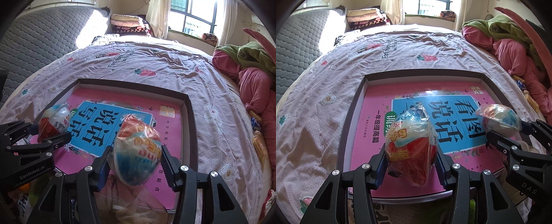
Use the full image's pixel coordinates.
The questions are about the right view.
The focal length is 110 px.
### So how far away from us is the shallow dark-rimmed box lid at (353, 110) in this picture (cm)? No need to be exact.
15 cm.

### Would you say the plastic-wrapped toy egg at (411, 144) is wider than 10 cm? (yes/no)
No.

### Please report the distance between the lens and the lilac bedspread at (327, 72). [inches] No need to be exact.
10 in.

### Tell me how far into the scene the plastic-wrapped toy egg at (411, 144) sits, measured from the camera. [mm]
79 mm.

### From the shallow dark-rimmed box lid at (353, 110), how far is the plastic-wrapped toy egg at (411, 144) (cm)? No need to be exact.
12 cm.

